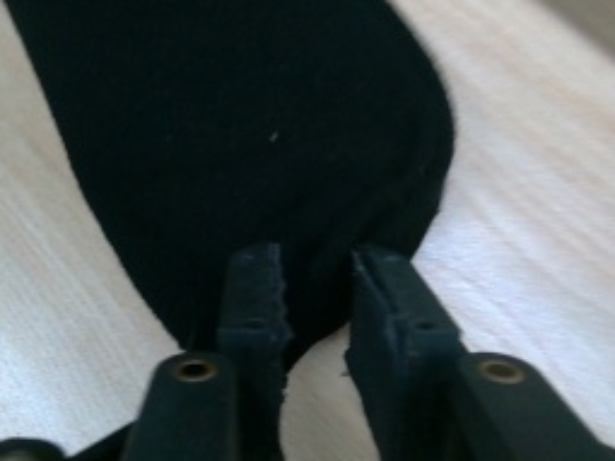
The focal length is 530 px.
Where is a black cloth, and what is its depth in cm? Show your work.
Location: (242, 90)
Endpoints: (83, 188), (415, 42)
Size in pixels = √((415 - 83)² + (188 - 42)²) = 363 px
Physical size ≈ 8.7 cm
Distance = focal length · physical size / size in pixels = 530 · 8.7 / 363 = 12.7 cm
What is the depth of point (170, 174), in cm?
11.7
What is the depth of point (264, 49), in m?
0.119
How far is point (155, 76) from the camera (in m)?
0.123
